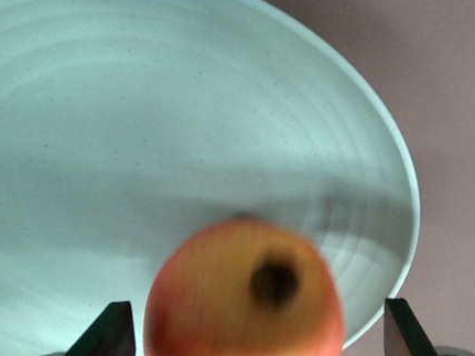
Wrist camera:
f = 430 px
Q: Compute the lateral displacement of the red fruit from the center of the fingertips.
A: left: 0.004 m
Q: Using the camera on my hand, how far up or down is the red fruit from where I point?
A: up: 0.009 m
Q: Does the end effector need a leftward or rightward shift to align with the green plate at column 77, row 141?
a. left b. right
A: a
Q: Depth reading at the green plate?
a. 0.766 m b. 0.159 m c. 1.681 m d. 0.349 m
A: b
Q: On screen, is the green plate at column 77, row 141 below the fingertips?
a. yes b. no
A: b
